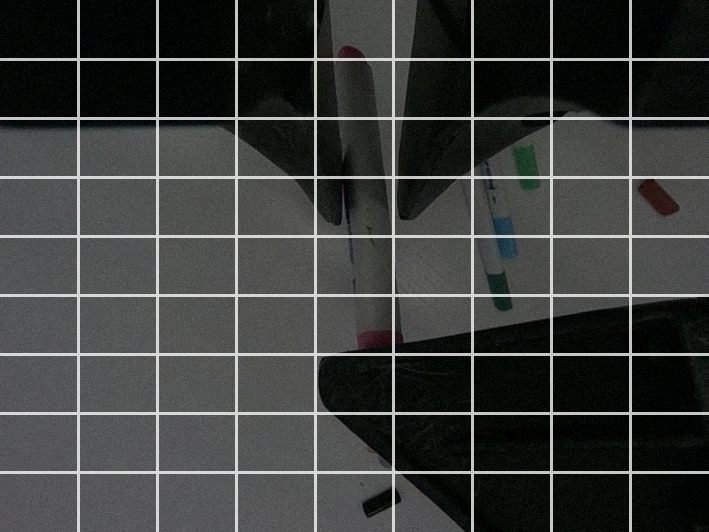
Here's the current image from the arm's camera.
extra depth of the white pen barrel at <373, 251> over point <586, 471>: 43 millimetres
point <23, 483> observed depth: 345 millimetres
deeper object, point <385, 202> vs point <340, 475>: point <340, 475>
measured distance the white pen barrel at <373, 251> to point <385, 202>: 17 millimetres
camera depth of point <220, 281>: 326 millimetres
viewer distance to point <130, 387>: 336 millimetres
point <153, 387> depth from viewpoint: 338 millimetres
